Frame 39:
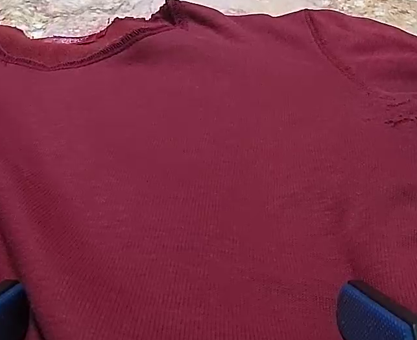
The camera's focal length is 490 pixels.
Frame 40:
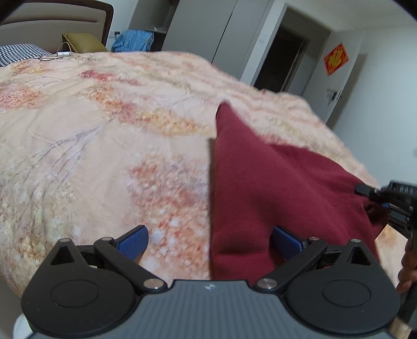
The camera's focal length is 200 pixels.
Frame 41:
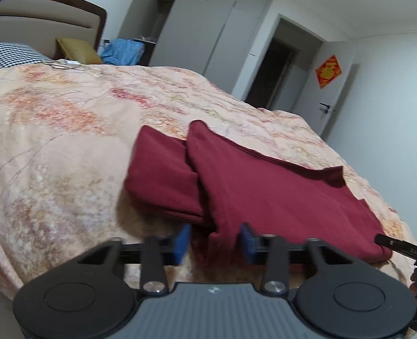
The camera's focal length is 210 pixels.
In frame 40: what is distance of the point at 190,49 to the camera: 237.8 cm.
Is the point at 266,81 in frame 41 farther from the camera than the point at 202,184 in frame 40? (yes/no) Yes.
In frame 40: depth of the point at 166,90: 48.3 cm.
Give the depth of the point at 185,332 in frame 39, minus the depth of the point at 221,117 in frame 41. -59.8 cm.
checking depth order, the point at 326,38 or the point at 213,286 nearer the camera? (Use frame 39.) The point at 213,286.
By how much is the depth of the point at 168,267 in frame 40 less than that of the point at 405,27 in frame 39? 24.5 cm.
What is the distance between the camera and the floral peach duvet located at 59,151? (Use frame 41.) 20.1 cm.
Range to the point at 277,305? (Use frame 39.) 12.9 cm.
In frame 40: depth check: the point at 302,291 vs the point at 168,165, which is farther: The point at 168,165.
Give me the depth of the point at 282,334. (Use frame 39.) 12.0 cm.
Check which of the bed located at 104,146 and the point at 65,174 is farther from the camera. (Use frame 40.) The bed located at 104,146.
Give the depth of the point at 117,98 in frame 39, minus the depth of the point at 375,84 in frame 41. -151.2 cm.
